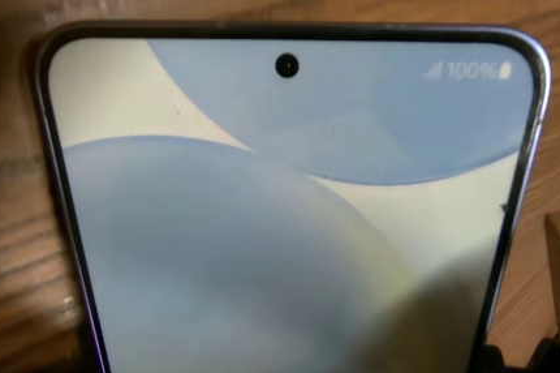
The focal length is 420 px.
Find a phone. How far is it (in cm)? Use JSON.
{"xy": [291, 158], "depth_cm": 6.9}
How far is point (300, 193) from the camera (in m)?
0.072
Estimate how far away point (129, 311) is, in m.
0.081
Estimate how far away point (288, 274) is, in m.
0.078
